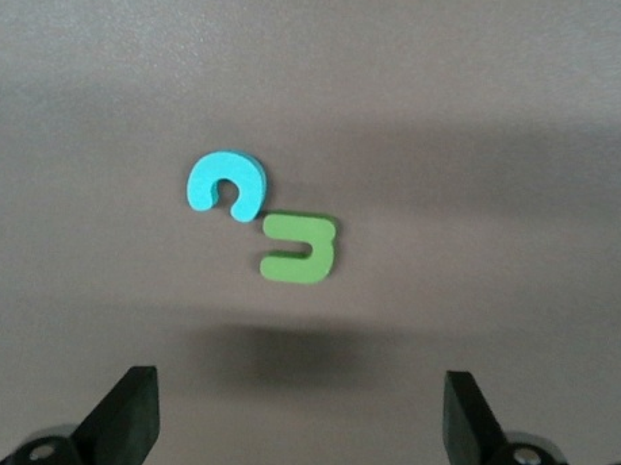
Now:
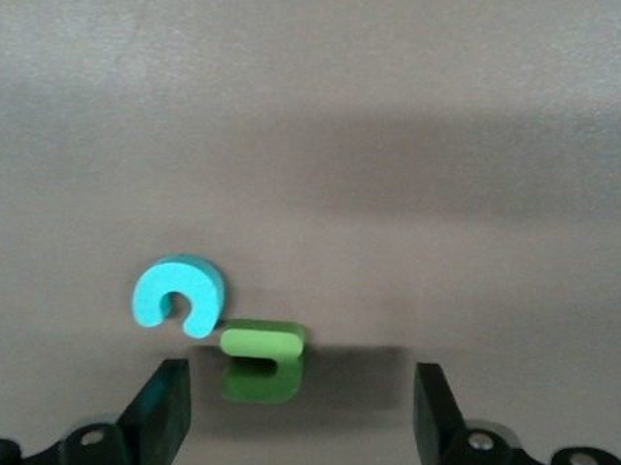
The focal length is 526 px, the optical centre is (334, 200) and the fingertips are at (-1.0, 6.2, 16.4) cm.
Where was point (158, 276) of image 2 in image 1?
[210, 164]
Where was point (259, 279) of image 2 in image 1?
[298, 173]
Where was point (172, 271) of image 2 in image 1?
[222, 159]
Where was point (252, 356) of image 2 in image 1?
[290, 239]
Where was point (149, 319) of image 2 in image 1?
[201, 204]
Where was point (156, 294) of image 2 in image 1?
[208, 180]
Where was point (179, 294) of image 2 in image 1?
[228, 181]
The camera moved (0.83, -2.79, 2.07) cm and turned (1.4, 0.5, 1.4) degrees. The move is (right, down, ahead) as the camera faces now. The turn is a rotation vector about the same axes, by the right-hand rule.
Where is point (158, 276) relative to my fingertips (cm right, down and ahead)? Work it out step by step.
Same point in image 1: (210, 164)
Lens distortion: small
Without the rotation = (210, 164) rotated by (-1.4, -0.5, -1.4) degrees = (205, 180)
Disparity in y = 180 - 276 = -96 px
Pixels from centre = 180 - 200 = -20 px
Depth = (focal length * move down - pixels from centre * move ahead) / disparity = (526 * (-2.79) - (-20) * 2.07) / (-96) = (-1467.54 - (-41.4)) / (-96) = -1426.14 / (-96) = 14.9 cm
Right of the camera = (x - centre x) * depth / focal length = (158 - 334) * 14.9 / 526 = -5.0 cm
Down from the camera = (y - centre y) * depth / focal length = (276 - 200) * 14.9 / 526 = 2.2 cm
From the fingertips = (right, down, depth) - fingertips = (-5.0, 2.2, 14.9) - (-1.0, 6.2, 16.4) = (-4.0, -4.0, -1.5) cm
Between the fingers? no
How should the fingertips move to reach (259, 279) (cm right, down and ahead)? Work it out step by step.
Same point in image 1: (298, 173)
Lens distortion: small
Without the rotation = (298, 173) rotated by (-1.4, -0.5, -1.4) degrees = (293, 187)
Disparity in y = 187 - 279 = -92 px
Pixels from centre = 187 - 200 = -13 px
Depth = (focal length * move down - pixels from centre * move ahead) / disparity = (526 * (-2.79) - (-13) * 2.07) / (-92) = (-1467.54 - (-26.91)) / (-92) = -1440.63 / (-92) = 15.7 cm
Right of the camera = (x - centre x) * depth / focal length = (259 - 334) * 15.7 / 526 = -2.2 cm
Down from the camera = (y - centre y) * depth / focal length = (279 - 200) * 15.7 / 526 = 2.4 cm
From the fingertips = (right, down, depth) - fingertips = (-2.2, 2.4, 15.7) - (-1.0, 6.2, 16.4) = (-1.2, -3.8, -0.7) cm
Between the fingers? no
